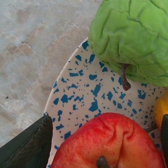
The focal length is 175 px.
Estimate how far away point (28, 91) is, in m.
0.13
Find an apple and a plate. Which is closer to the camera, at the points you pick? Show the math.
Apple: pixel (116, 137), depth ≈ 8.1 cm
Plate: pixel (79, 95), depth ≈ 13.1 cm
Comparison: 8.1 < 13.1
Closer: apple
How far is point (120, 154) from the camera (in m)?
0.08
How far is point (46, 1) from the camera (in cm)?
14.7
